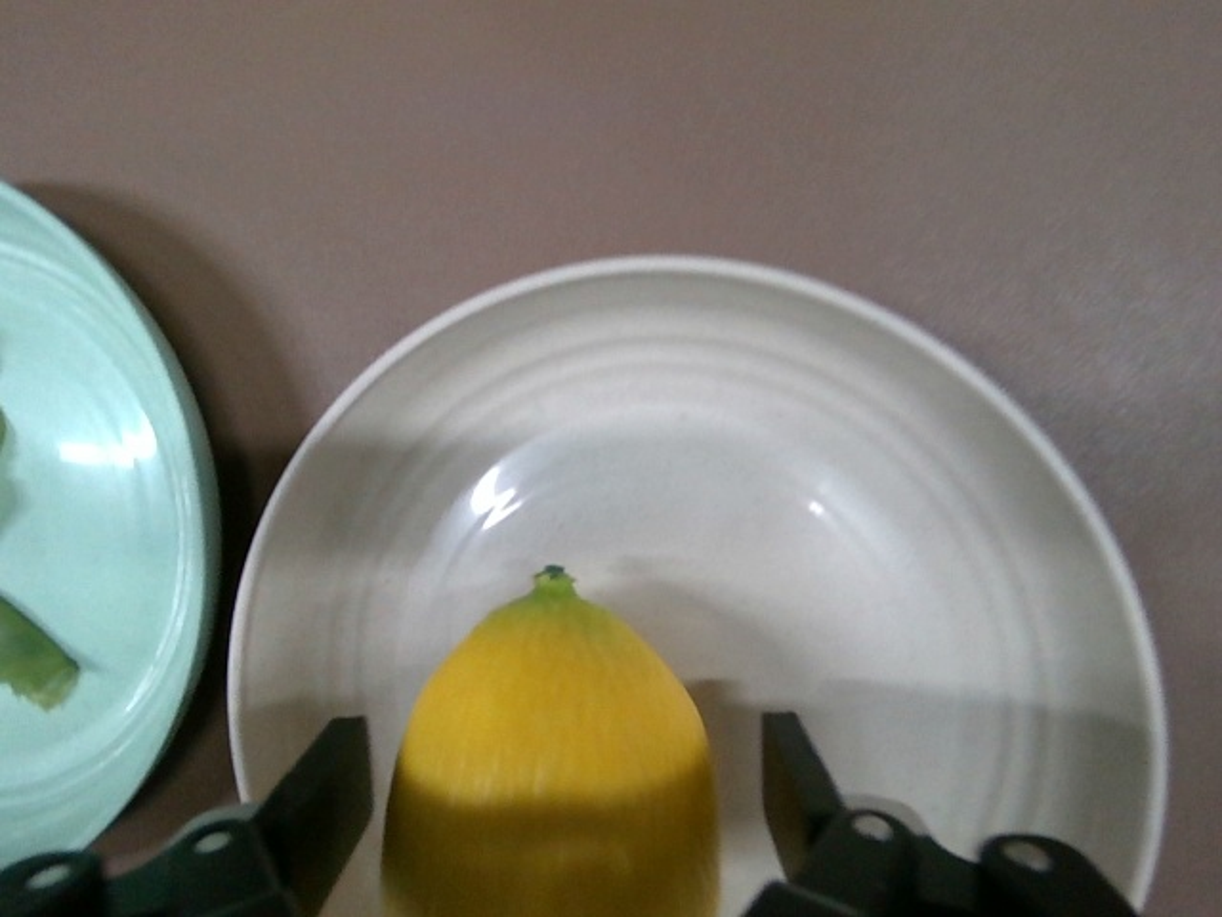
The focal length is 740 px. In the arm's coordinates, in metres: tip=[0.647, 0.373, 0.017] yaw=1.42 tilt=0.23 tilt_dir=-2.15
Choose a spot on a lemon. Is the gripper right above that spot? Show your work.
Lemon: pixel (556, 747)
Where the gripper would land: (567, 730)
Offset right in the picture ≈ 0.008 m
Offset up in the picture ≈ 0.012 m (as if seen from straight overhead; perspective puts the point's pixel below the landing spot)
Picture right, in the arm's axes = (cos(yaw), sin(yaw)) = (cos(1.42), sin(1.42)) = (0.150, 0.989)
Picture up, in the arm's axes = (-sin(yaw), cos(yaw)) = (-0.989, 0.150)
Move = offset right * picture right + offset up * picture up = 0.008 * (0.150, 0.989) + 0.012 * (-0.989, 0.150) = (-0.011, 0.010) m
New position = tip + move = (0.647, 0.373) + (-0.011, 0.010) = (0.636, 0.383) m
Length of the move = sqrt((-0.011)^2 + 0.010^2) = 0.015 m
Lined up (within 0.02 m)? 0.015 < 0.02, so yes
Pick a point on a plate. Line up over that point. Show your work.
Plate: pixel (764, 440)
Where the gripper would land: (567, 730)
Offset right in the picture ≈ 0.043 m
Offset up in the picture ≈ 0.063 m
Picture right, in the arm's axes = (cos(yaw), sin(yaw)) = (cos(1.42), sin(1.42)) = (0.150, 0.989)
Picture up, in the arm's axes = (-sin(yaw), cos(yaw)) = (-0.989, 0.150)
Move = offset right * picture right + offset up * picture up = 0.043 * (0.150, 0.989) + 0.063 * (-0.989, 0.150) = (-0.056, 0.052) m
New position = tip + move = (0.647, 0.373) + (-0.056, 0.052) = (0.591, 0.425) m
Length of the move = sqrt((-0.056)^2 + 0.052^2) = 0.076 m
Already lined up (within 0.02 m)? 0.076 >= 0.02, so no
